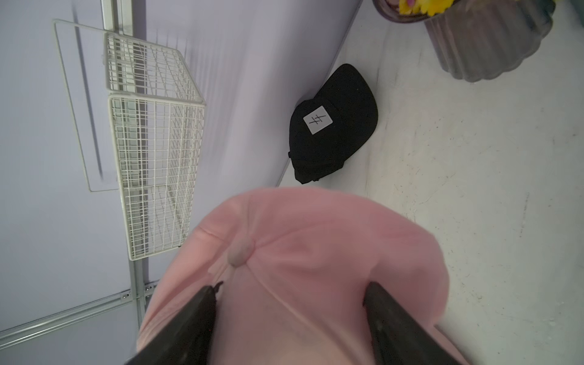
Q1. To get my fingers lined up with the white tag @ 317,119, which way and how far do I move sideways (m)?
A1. Looks like 0.060 meters to the right.

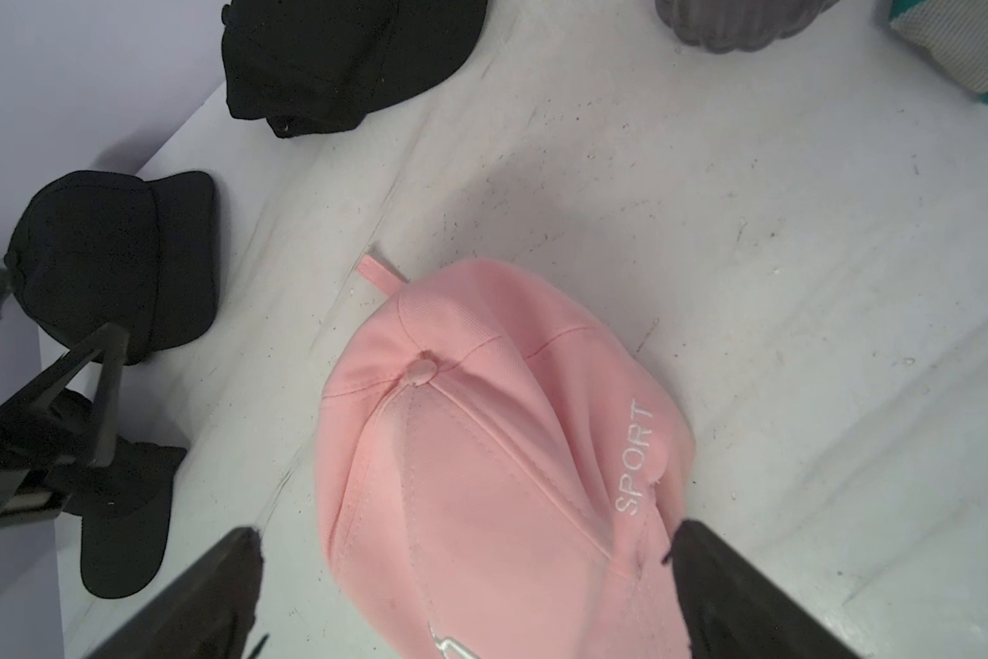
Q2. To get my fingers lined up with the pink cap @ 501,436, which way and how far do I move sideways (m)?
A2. Looks like 0.014 meters to the right.

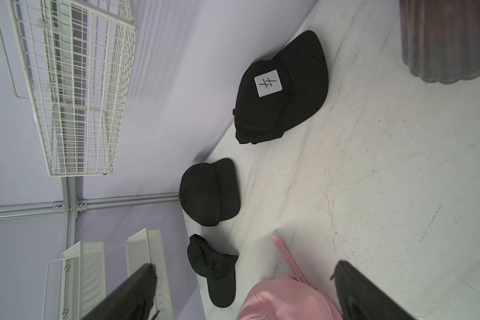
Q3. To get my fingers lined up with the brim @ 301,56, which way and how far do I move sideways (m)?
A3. Looks like 0.114 meters to the right.

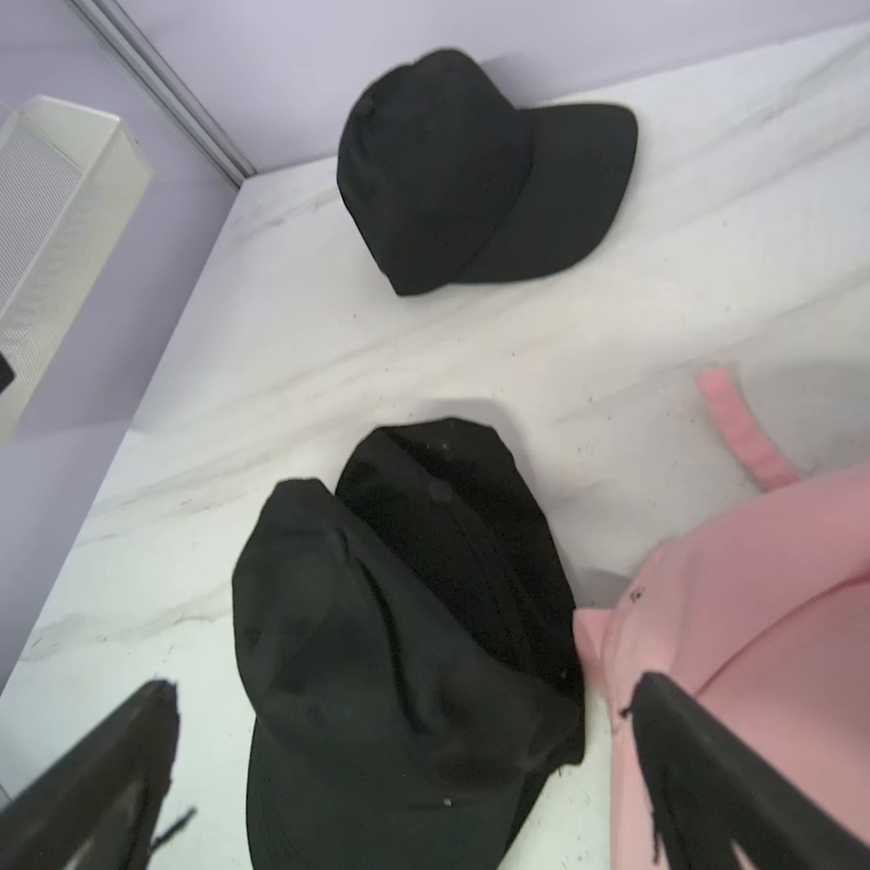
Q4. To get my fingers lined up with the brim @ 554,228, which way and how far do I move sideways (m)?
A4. Looks like 0.122 meters to the right.

